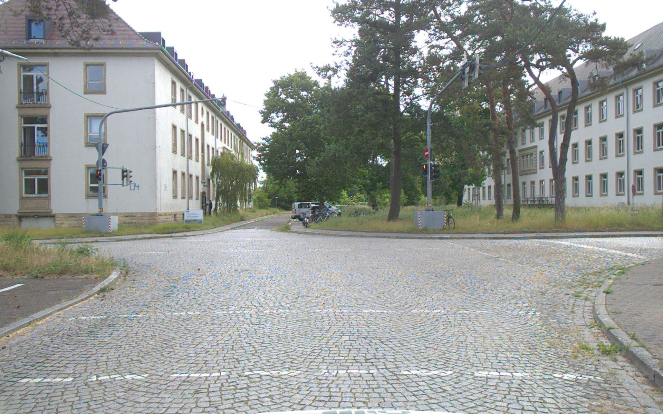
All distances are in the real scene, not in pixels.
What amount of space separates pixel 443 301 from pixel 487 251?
959 centimetres

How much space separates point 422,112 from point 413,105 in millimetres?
1480

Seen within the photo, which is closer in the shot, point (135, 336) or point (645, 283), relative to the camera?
point (135, 336)

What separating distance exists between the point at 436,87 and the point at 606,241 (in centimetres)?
1178

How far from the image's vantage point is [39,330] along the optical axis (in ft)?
24.9

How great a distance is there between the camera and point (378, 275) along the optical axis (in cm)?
1220

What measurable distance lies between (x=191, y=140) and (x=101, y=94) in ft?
41.2

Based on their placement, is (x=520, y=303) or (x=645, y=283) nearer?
(x=520, y=303)

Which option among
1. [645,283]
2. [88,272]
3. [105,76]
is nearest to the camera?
[645,283]

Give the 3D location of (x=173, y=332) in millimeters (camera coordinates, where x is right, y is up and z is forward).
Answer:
(-2028, -1529, 6938)

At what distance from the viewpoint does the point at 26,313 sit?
8426 millimetres

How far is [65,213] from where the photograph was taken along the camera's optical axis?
129 feet

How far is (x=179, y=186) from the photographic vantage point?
46.0 m

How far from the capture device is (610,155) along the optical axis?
54.1 meters

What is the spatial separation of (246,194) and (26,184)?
24214mm

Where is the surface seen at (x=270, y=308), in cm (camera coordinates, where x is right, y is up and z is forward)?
(-101, -151, 845)

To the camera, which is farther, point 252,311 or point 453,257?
point 453,257

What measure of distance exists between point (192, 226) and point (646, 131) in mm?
38841

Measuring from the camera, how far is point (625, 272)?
12.2 meters

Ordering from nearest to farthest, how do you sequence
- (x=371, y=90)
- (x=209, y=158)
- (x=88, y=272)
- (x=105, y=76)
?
(x=88, y=272), (x=371, y=90), (x=105, y=76), (x=209, y=158)

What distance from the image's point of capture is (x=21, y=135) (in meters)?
39.0

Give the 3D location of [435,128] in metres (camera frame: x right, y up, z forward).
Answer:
(5.57, 4.05, 31.59)

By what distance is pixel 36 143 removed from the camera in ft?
137
